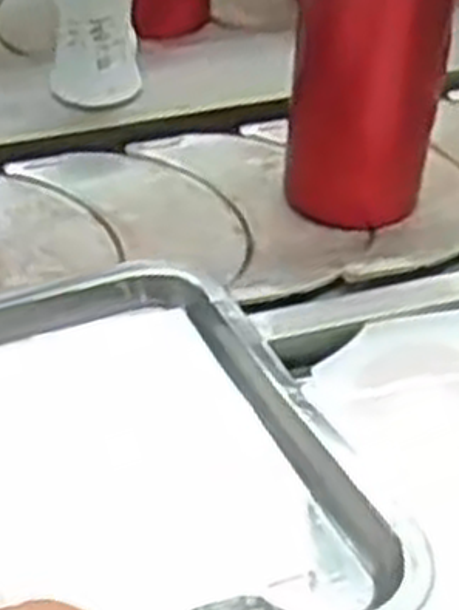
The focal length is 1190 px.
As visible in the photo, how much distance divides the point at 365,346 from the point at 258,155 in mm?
200

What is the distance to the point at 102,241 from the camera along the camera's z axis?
0.692m

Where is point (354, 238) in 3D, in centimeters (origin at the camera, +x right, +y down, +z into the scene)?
(7.3, -3.8, 70.1)

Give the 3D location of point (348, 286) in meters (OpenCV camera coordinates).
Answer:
(0.066, -0.010, 0.661)

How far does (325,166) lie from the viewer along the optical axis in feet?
2.268

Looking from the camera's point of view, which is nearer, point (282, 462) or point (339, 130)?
point (282, 462)

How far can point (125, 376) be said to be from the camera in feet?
1.813

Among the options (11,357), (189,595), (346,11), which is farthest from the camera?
(346,11)

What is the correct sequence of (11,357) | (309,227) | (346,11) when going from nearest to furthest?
(11,357)
(346,11)
(309,227)

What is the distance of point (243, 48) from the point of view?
0.896 metres

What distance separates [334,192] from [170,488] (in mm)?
258

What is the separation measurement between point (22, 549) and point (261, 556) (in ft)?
0.316

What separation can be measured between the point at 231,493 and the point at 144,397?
70 mm

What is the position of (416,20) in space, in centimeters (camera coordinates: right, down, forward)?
(9.9, -15.1, 64.8)

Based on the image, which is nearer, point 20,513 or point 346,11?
point 20,513

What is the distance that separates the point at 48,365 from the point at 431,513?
0.191m

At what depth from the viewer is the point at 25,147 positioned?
75.8cm

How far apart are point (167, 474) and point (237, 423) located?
40 mm

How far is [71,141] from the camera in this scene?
2.513 feet

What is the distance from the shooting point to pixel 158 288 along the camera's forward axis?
23.47 inches

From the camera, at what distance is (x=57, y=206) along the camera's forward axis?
2.354 feet

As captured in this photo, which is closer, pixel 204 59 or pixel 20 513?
pixel 20 513

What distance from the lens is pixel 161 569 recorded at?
1.530 ft
